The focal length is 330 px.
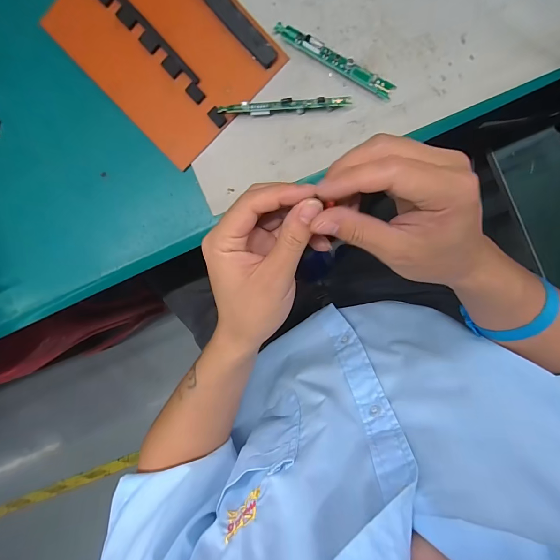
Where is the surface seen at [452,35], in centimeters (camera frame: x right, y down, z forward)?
(13.8, -19.6, 26.2)

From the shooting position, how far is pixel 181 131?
0.937 feet

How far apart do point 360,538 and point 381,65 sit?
333 millimetres

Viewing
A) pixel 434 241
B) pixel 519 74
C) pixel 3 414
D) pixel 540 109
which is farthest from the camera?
pixel 3 414

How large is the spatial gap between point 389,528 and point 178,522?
177 mm

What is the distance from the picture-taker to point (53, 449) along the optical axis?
132.9 cm

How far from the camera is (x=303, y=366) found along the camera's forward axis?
1.246ft

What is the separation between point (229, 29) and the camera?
271mm

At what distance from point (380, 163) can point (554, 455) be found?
8.66 inches

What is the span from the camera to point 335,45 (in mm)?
270

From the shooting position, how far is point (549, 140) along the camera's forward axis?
0.508m

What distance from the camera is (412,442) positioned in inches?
10.15

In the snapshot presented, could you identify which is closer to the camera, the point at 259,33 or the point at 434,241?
the point at 434,241

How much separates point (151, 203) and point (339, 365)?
252mm

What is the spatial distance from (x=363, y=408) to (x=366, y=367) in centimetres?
4.6

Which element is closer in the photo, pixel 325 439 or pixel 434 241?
pixel 434 241

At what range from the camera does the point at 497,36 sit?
0.848 ft

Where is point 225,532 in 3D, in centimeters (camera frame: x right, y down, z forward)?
(-4.2, 19.5, 25.3)

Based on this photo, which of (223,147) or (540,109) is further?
(540,109)

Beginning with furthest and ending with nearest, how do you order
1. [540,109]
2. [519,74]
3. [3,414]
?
[3,414] > [540,109] > [519,74]

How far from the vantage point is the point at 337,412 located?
312mm

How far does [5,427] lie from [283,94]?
161.0 centimetres

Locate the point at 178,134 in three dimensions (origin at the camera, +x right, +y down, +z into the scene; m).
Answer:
(-0.088, -0.127, 0.287)
